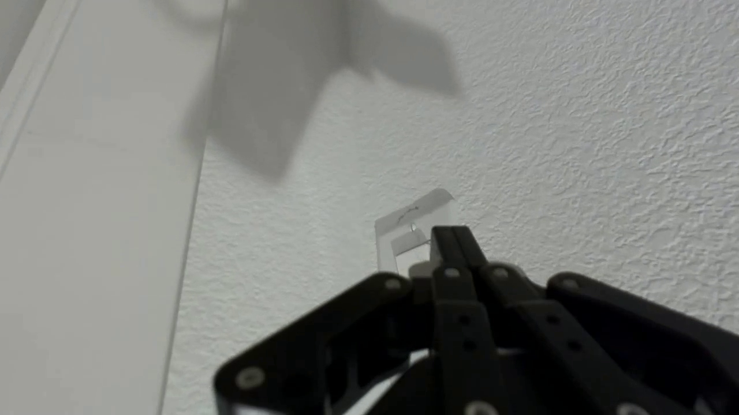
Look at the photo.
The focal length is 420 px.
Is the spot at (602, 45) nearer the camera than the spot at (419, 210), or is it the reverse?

spot at (602, 45)

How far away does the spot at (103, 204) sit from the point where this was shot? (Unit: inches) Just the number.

8.0

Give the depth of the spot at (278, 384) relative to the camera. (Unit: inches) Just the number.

3.3

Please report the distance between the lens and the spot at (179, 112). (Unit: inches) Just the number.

10.1

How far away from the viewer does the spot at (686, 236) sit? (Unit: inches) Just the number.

7.3

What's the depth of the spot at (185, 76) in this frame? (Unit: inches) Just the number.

10.6

